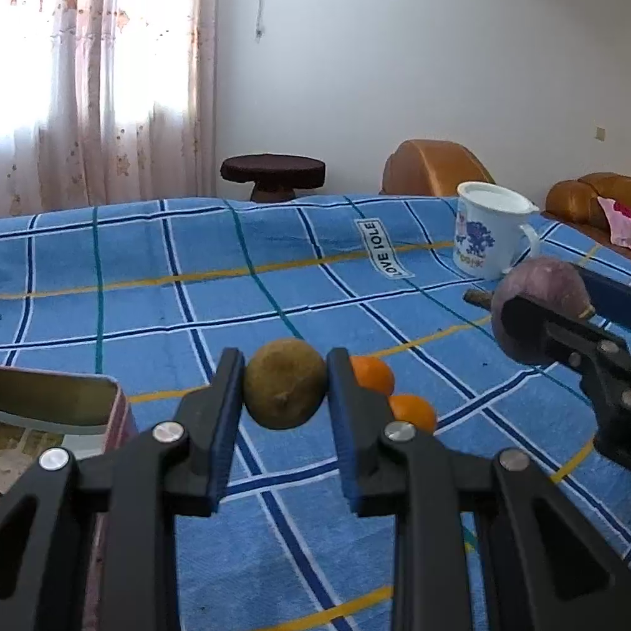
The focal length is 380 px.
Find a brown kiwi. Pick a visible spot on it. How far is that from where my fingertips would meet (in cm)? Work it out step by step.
Where the fingertips would meet: at (283, 363), depth ≈ 13.1 cm
Brown kiwi: at (287, 373), depth ≈ 10.7 cm
Forward = object depth - fingertip depth = 10.7 - 13.1 = -2.4 cm
Right of the fingertips ≈ 0.1 cm
Down from the fingertips ≈ -0.3 cm
Straight-line distance = √(forward² + right² + down²) = √((-2.4)² + 0.1² + (-0.3)²) = 2.4 cm
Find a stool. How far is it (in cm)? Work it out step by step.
Position in the image: (272, 173)
Opposite edges: (223, 178), (324, 178)
Span in the image = 324 - 223 = 101 px
Real span ≈ 56.6 cm
Distance = focal length × real span / span in the image = 380 × 56.6 / 101 = 213.0 cm
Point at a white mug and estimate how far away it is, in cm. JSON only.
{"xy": [491, 221], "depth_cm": 38.1}
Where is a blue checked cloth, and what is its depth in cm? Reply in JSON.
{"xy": [196, 277], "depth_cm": 37.4}
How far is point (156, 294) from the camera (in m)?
0.346
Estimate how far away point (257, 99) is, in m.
2.416
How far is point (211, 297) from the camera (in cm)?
34.7
